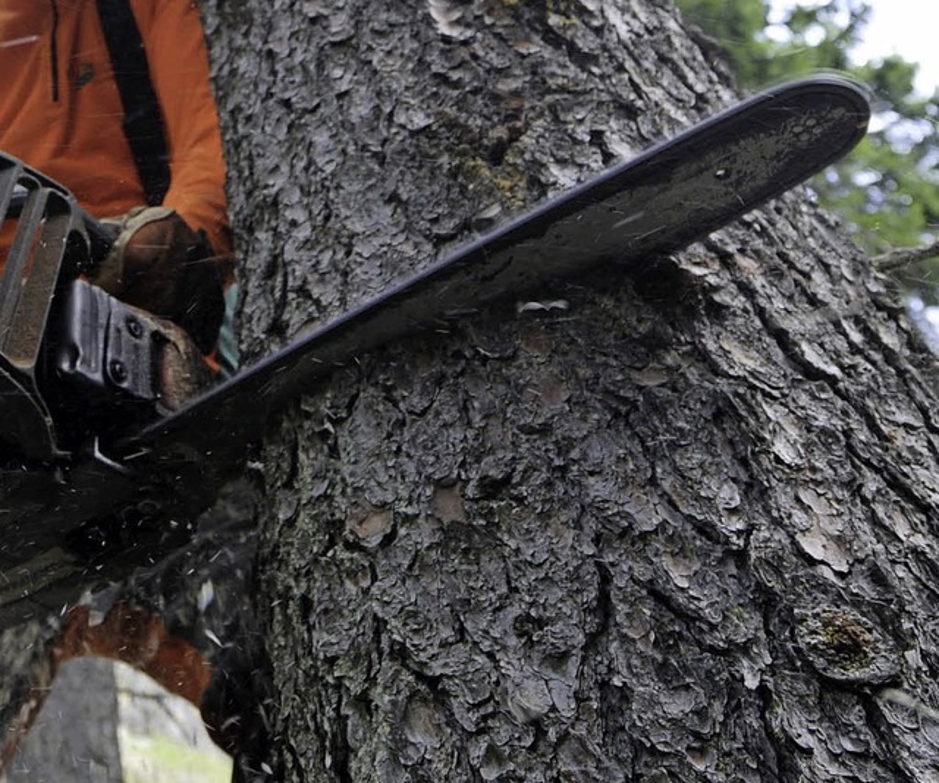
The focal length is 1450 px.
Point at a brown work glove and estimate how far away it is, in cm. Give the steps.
Position in the image: (165, 271)
Opposite edges: (115, 219), (217, 336)
Span in pixels = √((217 - 115)² + (336 - 219)²) = 155 px
Physical span ≈ 12.0 cm
Depth = focal length × physical span / span in pixels = 1450 × 12.0 / 155 = 112.3 cm
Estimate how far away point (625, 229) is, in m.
0.840
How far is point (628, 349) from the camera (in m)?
0.854
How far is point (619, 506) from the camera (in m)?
0.813
